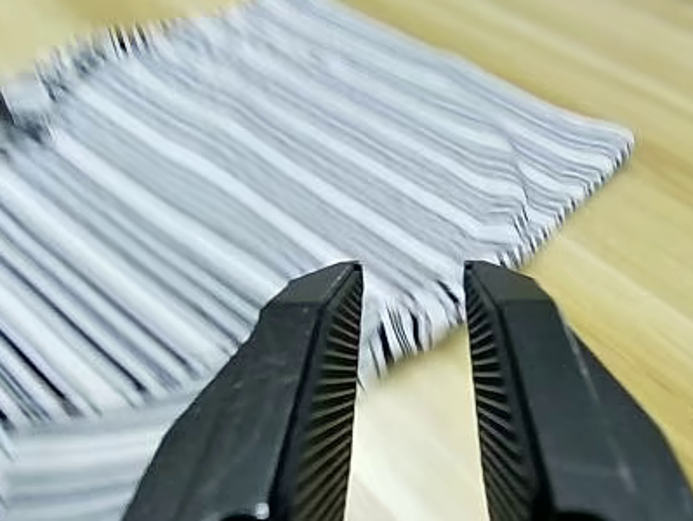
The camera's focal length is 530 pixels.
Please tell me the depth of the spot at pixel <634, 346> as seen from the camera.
224 mm
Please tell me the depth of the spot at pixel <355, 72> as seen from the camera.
374 mm
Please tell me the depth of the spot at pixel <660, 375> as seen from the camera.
214 mm
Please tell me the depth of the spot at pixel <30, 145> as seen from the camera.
298 mm
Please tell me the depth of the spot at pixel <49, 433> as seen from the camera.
201 mm
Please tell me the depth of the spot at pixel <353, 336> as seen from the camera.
86 mm
